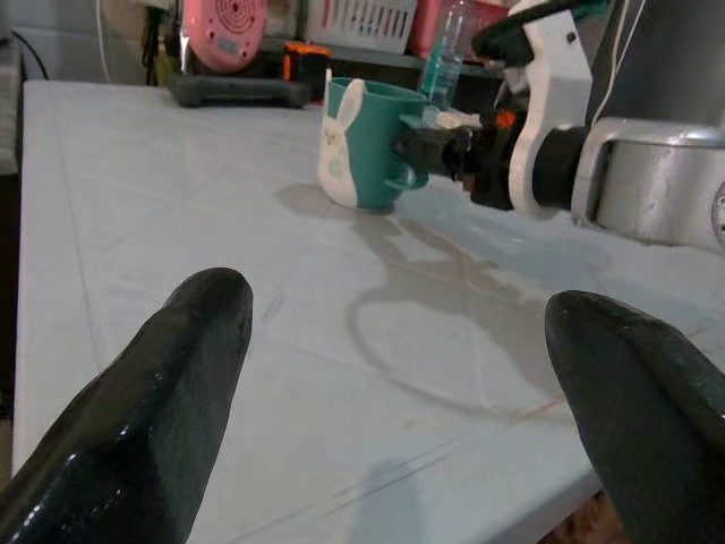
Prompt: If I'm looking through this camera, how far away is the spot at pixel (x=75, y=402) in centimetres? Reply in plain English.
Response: Judging by eye, the spot at pixel (x=75, y=402) is 6.1 centimetres from the camera.

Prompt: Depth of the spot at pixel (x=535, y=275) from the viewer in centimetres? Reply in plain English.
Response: The z-distance from the camera to the spot at pixel (x=535, y=275) is 34.7 centimetres.

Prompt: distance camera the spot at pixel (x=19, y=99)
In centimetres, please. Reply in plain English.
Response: Looking through the camera, the spot at pixel (x=19, y=99) is about 53.3 centimetres away.

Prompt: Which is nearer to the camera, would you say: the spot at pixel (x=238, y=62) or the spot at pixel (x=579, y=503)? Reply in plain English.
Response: Of the spot at pixel (x=238, y=62) and the spot at pixel (x=579, y=503), the lower depth value goes to the spot at pixel (x=579, y=503).

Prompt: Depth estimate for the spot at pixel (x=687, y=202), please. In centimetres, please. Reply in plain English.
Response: The picture puts the spot at pixel (x=687, y=202) at a depth of 21.7 centimetres.

